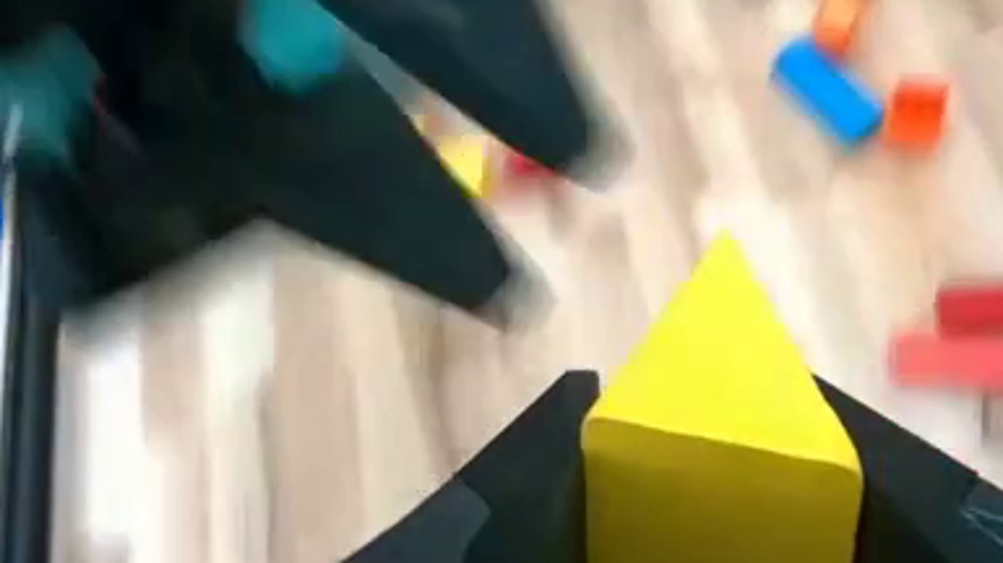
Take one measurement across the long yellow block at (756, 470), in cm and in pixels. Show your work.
Actual size ≈ 2.6 cm
Opposite edges: (583, 447), (862, 485)
Size in pixels = sqrt((862 - 583)^2 + (485 - 447)^2) = 282 px
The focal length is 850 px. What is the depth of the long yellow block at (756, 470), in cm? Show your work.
Distance from the camera = focal length * actual size / size in pixels = 850 * 2.6 / 282 = 7.8 cm
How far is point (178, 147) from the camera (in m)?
0.156
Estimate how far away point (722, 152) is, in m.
0.525
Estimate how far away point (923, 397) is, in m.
0.454
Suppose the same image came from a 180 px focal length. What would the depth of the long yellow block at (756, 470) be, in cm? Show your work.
Distance from the camera = focal length * actual size / size in pixels = 180 * 2.6 / 282 = 1.7 cm
